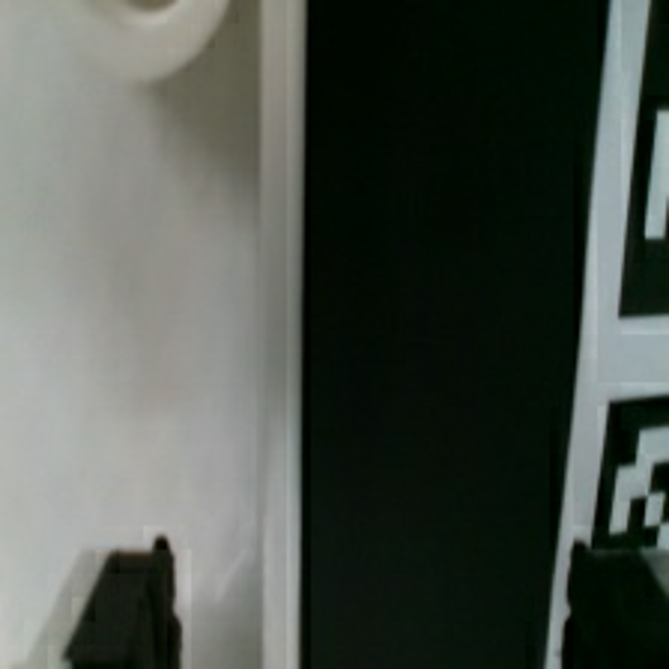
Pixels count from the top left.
Could you figure out which of the spot at (28, 97) and the spot at (204, 494) is farther away?
[A] the spot at (204, 494)
[B] the spot at (28, 97)
Answer: [A] the spot at (204, 494)
the depth at the spot at (204, 79)?
[A] 218 mm
[B] 105 mm
[C] 450 mm
Answer: [B] 105 mm
How much more depth does the spot at (598, 162) have than the spot at (258, 58)?
[A] 20 mm
[B] 2 mm
[C] 5 mm
[D] 10 mm
Answer: [A] 20 mm
Checking: how far is the spot at (159, 413) from my camera right now?
[A] 68 mm
[B] 116 mm
Answer: [B] 116 mm
